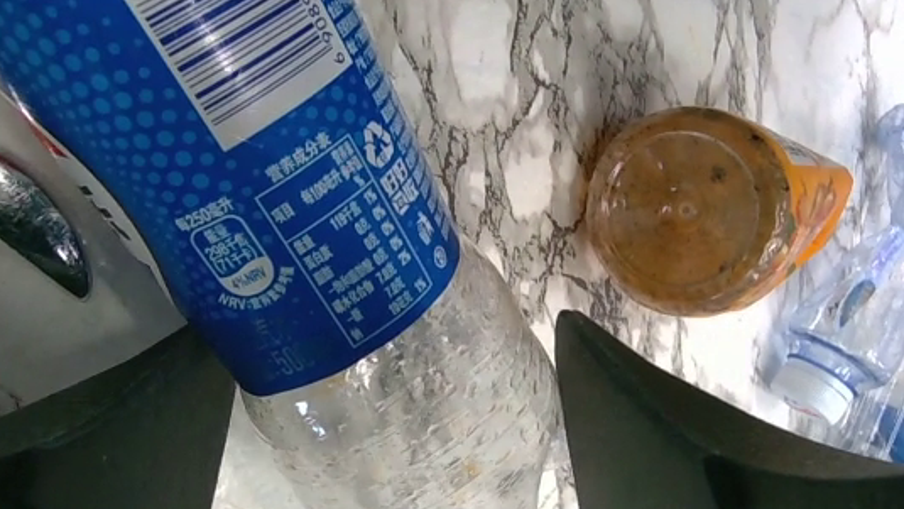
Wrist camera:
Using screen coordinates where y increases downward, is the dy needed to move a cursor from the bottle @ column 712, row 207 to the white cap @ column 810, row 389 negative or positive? positive
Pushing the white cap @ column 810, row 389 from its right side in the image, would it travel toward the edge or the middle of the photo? the middle
